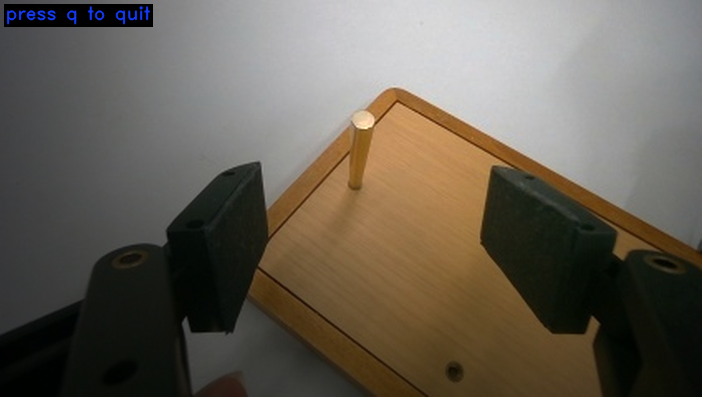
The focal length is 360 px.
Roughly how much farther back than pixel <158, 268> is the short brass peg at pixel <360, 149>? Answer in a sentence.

The gap is 7.0 centimetres.

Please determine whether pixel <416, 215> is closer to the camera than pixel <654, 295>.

no

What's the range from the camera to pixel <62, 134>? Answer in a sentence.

The camera is 17.1 centimetres from pixel <62, 134>.

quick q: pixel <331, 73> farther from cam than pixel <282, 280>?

yes

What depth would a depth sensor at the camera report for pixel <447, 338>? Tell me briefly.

13.8 centimetres from the camera.

